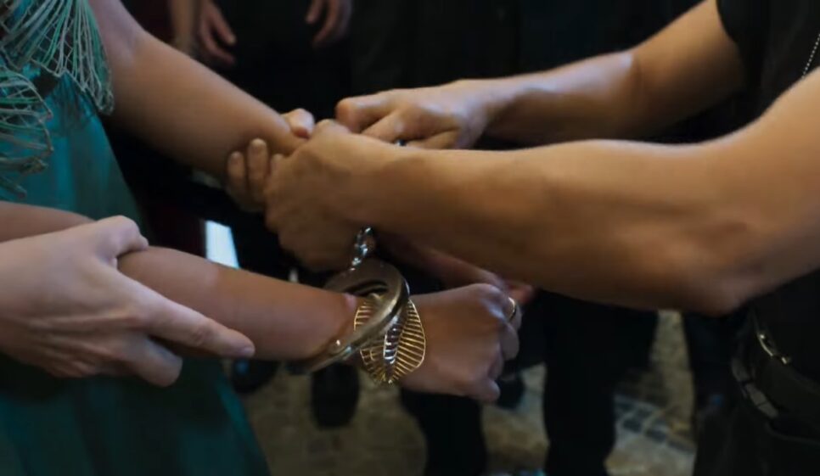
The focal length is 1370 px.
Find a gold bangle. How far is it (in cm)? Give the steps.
Pixel: (396, 349)
Opposite edges: (373, 380), (420, 316)
Apparent size = sqrt((420 - 373)^2 + (380 - 316)^2) = 79 px
Real size ≈ 6.0 cm
Distance from the camera = focal length * real size / apparent size = 1370 * 6.0 / 79 = 104.1 cm
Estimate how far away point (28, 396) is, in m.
1.00
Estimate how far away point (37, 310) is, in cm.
91.8
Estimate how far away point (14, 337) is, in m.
0.93
